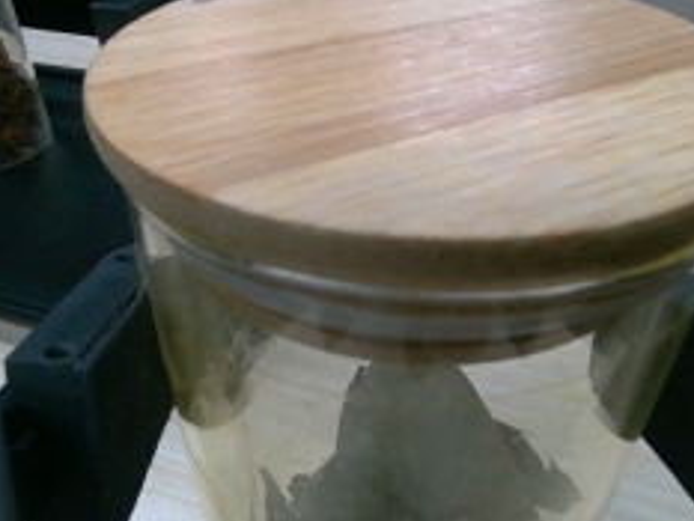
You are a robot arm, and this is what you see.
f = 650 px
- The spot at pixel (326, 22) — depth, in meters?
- roughly 0.064 meters
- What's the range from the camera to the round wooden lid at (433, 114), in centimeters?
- roughly 5.0 centimeters
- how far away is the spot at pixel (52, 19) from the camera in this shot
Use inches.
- roughly 48.2 inches
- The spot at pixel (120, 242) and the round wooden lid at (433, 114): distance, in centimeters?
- roughly 25.9 centimeters
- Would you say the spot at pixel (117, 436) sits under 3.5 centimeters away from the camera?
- no
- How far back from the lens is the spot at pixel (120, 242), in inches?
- roughly 11.2 inches
